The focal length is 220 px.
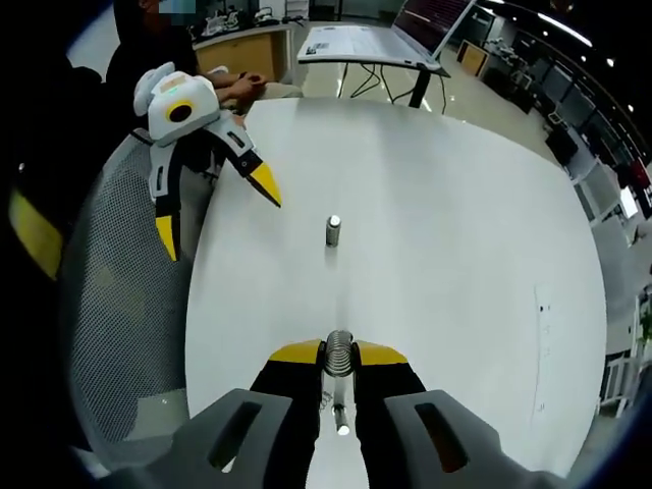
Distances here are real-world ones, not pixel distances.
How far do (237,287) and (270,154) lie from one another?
8.95 inches

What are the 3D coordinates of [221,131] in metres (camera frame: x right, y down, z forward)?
(-0.121, -0.125, 0.184)

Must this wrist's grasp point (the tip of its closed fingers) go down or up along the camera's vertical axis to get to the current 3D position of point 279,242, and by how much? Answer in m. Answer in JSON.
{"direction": "up", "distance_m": 0.069}

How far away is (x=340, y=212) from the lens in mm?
296

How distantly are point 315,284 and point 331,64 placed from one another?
3093 mm

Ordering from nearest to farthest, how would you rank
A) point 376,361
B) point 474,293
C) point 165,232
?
1. point 376,361
2. point 165,232
3. point 474,293

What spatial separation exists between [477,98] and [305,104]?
3504 millimetres

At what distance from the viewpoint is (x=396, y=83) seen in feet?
6.530

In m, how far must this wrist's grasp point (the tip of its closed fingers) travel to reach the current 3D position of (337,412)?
0.136

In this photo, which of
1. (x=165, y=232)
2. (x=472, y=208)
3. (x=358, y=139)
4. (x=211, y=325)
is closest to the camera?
(x=165, y=232)

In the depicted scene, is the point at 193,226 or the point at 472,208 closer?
the point at 193,226

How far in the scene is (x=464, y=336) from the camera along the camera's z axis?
23.7cm

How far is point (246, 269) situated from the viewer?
0.258 metres

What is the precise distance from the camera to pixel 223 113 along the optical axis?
0.181 meters

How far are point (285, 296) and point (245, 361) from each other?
0.313 ft

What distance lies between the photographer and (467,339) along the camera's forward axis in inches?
9.28

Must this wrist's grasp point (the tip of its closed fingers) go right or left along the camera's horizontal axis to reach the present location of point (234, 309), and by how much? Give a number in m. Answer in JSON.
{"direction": "left", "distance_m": 0.126}

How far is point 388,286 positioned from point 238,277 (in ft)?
0.620

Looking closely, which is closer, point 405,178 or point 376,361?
point 376,361

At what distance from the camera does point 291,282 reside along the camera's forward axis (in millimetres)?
256

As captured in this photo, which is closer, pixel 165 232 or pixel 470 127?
pixel 165 232

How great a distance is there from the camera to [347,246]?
0.910ft

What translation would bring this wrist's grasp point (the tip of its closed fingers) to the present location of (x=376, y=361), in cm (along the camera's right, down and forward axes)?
(1.5, -1.2, -3.9)

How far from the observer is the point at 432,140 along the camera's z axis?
378 mm

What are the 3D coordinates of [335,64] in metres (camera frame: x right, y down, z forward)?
(0.019, -2.452, 2.098)

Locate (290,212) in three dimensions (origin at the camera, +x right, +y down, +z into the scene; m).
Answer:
(-0.060, -0.050, 0.292)

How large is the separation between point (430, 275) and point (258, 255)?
22.8 centimetres
